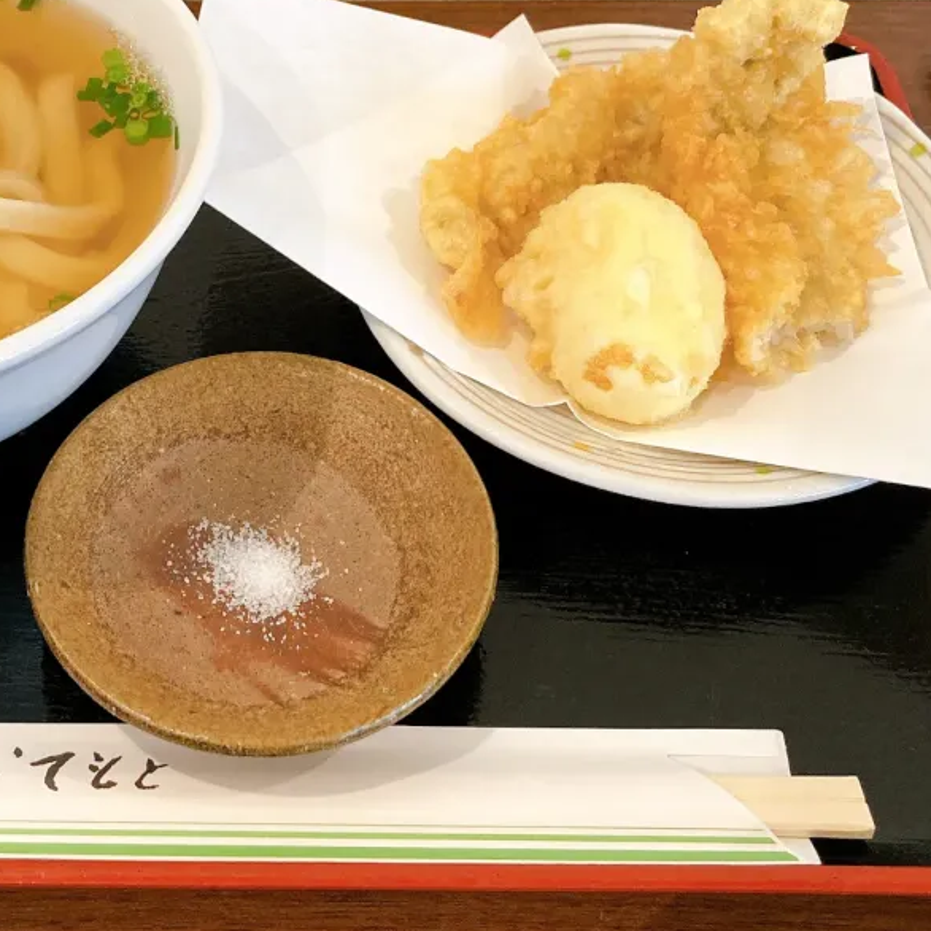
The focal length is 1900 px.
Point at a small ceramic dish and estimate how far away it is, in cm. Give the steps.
Pixel: (261, 555)
Endpoints: (26, 558), (496, 552)
Span in pixels = √((496 − 26)² + (558 − 552)²) = 470 px
Real span ≈ 9.8 cm
Distance = focal length × real span ÷ span in pixels = 1900 × 9.8 ÷ 470 = 39.6 cm
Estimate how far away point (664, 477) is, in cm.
41.3
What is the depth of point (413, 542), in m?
0.396
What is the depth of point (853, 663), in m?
0.397
